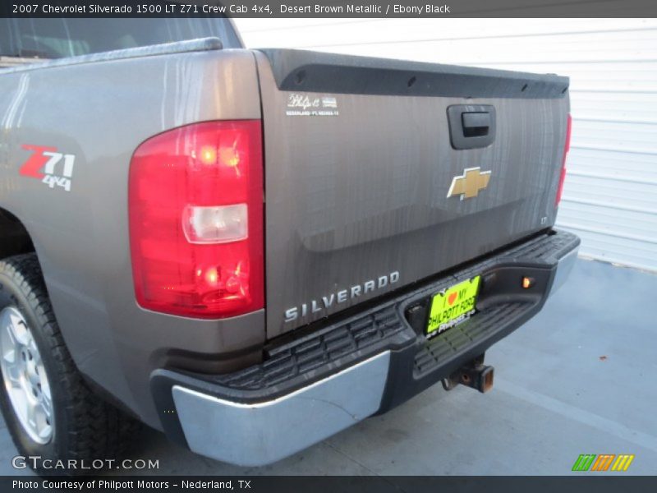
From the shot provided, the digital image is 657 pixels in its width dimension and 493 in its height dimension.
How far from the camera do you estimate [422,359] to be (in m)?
1.99

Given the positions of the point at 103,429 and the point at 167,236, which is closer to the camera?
the point at 167,236

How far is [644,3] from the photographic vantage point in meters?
4.34

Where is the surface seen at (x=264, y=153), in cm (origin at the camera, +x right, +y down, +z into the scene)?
(-18, -25, 145)

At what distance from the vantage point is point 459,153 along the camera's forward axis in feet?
6.75

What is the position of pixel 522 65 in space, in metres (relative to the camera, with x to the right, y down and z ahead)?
(1.88, -1.75, 5.15)

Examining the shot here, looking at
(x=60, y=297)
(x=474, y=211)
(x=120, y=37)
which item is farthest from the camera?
(x=120, y=37)

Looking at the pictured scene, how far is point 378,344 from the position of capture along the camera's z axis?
5.54 ft

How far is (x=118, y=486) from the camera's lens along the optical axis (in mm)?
2189

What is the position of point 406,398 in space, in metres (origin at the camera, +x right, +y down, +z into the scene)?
(0.27, 0.53, 1.88)

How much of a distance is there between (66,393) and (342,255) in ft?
3.61

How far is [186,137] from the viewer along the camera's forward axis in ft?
4.48

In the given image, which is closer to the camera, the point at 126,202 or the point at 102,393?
the point at 126,202

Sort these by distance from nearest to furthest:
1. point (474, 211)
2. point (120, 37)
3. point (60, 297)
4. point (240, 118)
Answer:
1. point (240, 118)
2. point (60, 297)
3. point (474, 211)
4. point (120, 37)

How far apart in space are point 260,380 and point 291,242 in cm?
40

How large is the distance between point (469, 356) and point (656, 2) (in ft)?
12.6

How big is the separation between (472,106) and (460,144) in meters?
0.18

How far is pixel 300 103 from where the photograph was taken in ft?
4.99

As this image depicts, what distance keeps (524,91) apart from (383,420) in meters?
1.70

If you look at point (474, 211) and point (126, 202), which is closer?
point (126, 202)

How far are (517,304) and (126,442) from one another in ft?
5.92

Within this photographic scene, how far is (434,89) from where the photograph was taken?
76.6 inches

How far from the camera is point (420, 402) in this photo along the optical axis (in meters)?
2.84
